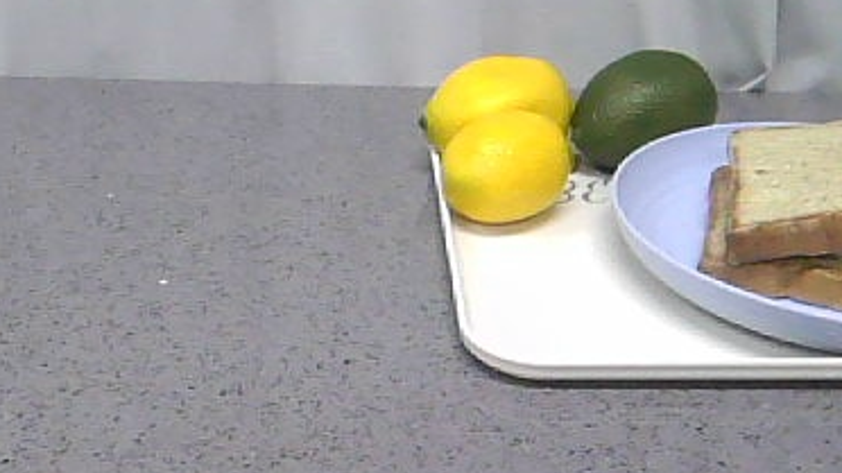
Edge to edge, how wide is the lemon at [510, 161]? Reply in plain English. I'd estimate 3 inches.
